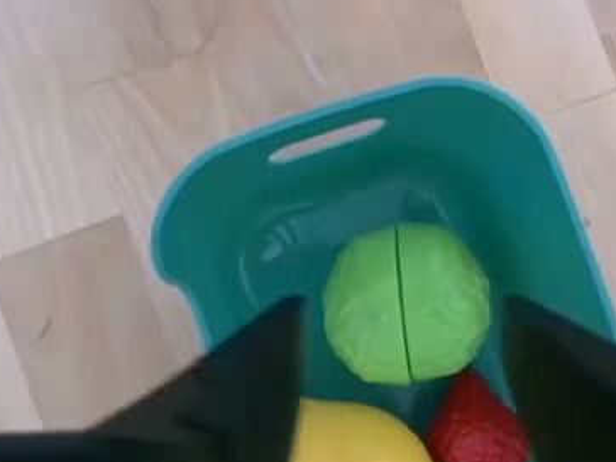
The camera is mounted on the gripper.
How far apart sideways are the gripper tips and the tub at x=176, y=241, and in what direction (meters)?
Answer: 0.057 to the left
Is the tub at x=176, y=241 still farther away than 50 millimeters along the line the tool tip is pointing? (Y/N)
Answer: N.
